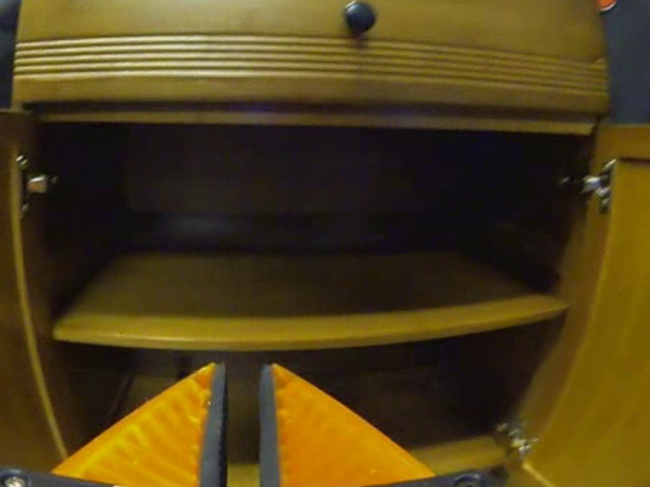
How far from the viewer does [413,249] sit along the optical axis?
639 mm

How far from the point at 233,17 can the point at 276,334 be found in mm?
279

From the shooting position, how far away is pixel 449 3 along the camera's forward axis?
31.0cm

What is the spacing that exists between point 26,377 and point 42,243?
12.8 cm

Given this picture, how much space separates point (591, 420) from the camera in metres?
0.353

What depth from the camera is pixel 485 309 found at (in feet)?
1.383

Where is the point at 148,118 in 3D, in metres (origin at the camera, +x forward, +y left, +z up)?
(0.306, 0.129, 0.102)

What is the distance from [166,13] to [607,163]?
38.7cm

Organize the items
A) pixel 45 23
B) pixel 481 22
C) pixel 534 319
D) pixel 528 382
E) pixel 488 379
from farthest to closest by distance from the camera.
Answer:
pixel 488 379
pixel 528 382
pixel 534 319
pixel 481 22
pixel 45 23

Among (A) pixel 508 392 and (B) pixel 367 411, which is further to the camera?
(B) pixel 367 411

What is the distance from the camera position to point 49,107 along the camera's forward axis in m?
0.287

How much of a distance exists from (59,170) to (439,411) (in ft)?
1.937

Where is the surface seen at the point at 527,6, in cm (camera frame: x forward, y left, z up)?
(32.1, -18.6, 21.8)

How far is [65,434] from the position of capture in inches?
14.07

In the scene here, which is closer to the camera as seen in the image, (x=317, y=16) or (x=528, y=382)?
(x=317, y=16)

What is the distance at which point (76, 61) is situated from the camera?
27.2 cm

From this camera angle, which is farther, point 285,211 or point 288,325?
point 285,211

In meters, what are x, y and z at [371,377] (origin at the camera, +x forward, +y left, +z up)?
(0.712, -0.080, -0.245)

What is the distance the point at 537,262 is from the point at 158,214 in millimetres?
491

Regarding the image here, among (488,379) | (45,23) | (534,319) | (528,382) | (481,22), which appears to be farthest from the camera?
(488,379)

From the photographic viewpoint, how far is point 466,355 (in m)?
0.649

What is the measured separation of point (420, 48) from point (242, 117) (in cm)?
15.0

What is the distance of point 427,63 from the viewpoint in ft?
1.045
